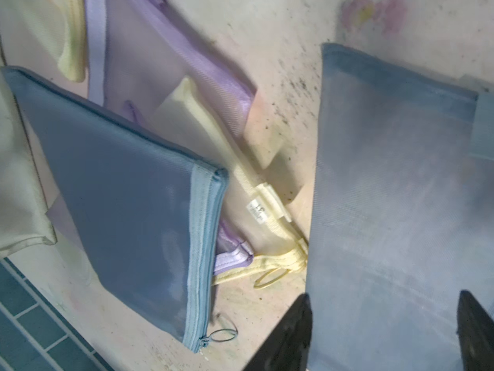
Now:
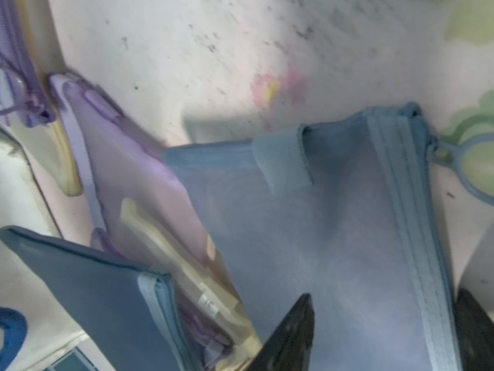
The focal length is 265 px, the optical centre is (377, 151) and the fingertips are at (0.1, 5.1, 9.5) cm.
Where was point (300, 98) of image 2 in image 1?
[394, 28]
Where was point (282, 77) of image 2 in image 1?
[382, 4]
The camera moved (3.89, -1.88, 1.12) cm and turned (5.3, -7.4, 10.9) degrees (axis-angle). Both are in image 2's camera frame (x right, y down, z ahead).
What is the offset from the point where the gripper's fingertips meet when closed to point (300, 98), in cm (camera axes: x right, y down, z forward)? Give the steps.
Match in image 1: (394, 28)
Lens distortion: small
Corrected for the turn = (394, 28) rotated by (-5.3, 7.4, -10.9) degrees = (406, 51)
Shift in x = 406 - 300 = 106 px
Pixels from centre = 406 - 377 = 29 px
Depth = (focal length * move right - pixels from centre * move ahead) / shift = (265 * 3.89 - 29 * 1.12) / 106 = (1030.85 - 32.48) / 106 = 998.37 / 106 = 9.4 cm
Right of the camera = (x - centre x) * depth / focal length = (300 - 377) * 9.4 / 265 = -2.7 cm
Down from the camera = (y - centre y) * depth / focal length = (98 - 151) * 9.4 / 265 = -1.9 cm
From the fingertips = (right, down, depth) - fingertips = (-2.7, -1.9, 9.4) - (0.1, 5.1, 9.5) = (-2.8, -7.0, -0.1) cm
Would the fingertips close on that exact spot? no
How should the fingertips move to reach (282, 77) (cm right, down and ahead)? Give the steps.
Match in image 1: (382, 4)
Lens distortion: small
Corrected for the turn = (382, 4) rotated by (-5.3, 7.4, -10.9) degrees = (391, 32)
Shift in x = 391 - 282 = 109 px
Pixels from centre = 391 - 377 = 14 px
Depth = (focal length * move right - pixels from centre * move ahead) / shift = (265 * 3.89 - 14 * 1.12) / 109 = (1030.85 - 15.68) / 109 = 1015.17 / 109 = 9.3 cm
Right of the camera ≈ -3.3 cm
Down from the camera ≈ -2.4 cm
From the fingertips = (right, down, depth) - fingertips = (-3.3, -2.4, 9.3) - (0.1, 5.1, 9.5) = (-3.4, -7.5, -0.2) cm
Would the fingertips close on that exact spot? no
